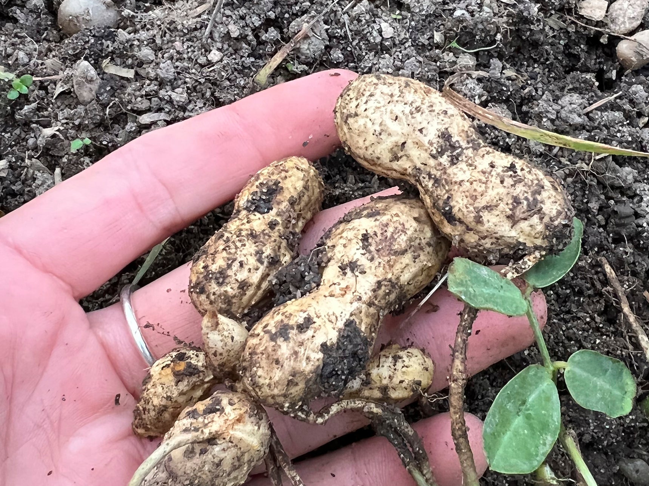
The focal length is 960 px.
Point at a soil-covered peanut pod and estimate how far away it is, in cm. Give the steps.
Location: (453, 170)
Edge pixels: (344, 89), (564, 247)
Size in pixels = √((564 - 344)² + (247 - 89)²) = 271 px
Physical size ≈ 5.4 cm
Distance = focal length × physical size / size in pixels = 960 × 5.4 / 271 = 19.1 cm
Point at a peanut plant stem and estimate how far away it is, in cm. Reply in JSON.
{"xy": [469, 459], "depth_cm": 17.2}
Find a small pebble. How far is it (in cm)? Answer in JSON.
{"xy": [94, 6], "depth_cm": 21.9}
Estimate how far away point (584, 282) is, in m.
0.204
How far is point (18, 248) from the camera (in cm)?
19.8
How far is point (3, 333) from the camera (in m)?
0.188
